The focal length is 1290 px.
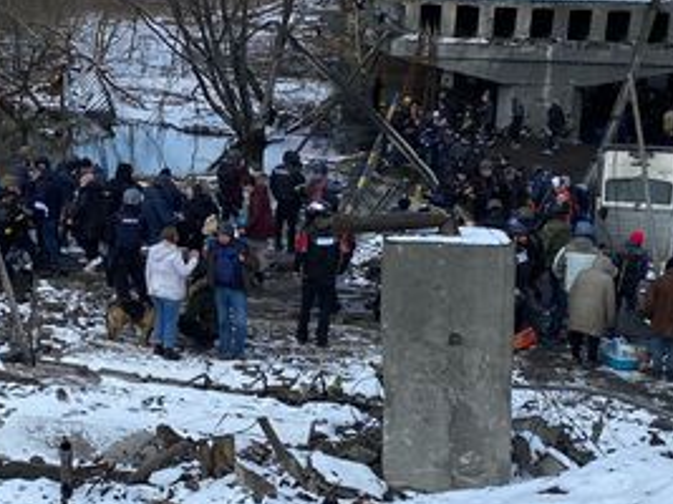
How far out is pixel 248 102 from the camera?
31575 millimetres

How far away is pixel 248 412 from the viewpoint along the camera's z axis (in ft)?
33.7

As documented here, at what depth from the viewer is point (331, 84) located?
4265cm

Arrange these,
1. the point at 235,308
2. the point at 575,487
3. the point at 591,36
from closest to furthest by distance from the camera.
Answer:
the point at 575,487 → the point at 235,308 → the point at 591,36

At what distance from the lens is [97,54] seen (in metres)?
43.7

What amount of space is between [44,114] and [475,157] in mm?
20227

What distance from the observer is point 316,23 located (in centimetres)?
5012

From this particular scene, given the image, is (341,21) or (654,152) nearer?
(654,152)

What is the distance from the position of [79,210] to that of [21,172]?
118 centimetres

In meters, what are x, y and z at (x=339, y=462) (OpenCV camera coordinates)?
(0.01, 1.54, 9.56)

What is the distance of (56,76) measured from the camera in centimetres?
4272

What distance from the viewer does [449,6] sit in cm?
4367

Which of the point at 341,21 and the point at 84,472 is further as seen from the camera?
the point at 341,21

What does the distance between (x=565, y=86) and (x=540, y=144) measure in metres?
4.58

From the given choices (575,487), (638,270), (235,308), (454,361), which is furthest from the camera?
(638,270)

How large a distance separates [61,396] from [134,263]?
3068 millimetres

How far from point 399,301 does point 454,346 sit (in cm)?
48

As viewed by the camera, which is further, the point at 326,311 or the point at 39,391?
the point at 326,311

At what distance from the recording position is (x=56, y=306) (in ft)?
45.9

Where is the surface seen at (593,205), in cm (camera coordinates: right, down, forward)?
(366, -68, 1947)

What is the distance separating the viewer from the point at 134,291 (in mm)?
13360

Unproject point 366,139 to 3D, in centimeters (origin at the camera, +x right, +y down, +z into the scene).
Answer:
(90, -352, 4117)

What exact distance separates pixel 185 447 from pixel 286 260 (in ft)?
24.2
